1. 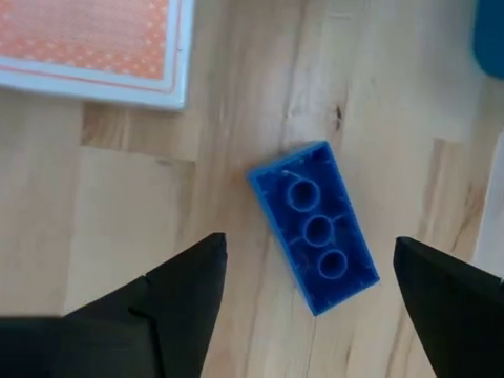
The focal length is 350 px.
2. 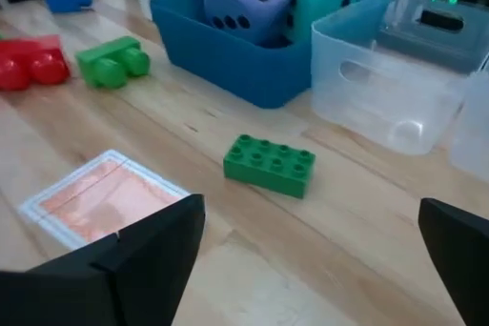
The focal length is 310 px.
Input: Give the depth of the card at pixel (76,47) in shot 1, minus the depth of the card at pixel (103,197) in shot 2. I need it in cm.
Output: -9.0
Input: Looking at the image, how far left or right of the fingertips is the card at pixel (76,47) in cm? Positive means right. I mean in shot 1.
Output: -7.7
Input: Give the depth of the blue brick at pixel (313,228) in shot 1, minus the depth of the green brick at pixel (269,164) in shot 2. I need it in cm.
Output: -9.6
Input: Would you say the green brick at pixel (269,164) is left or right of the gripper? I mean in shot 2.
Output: left
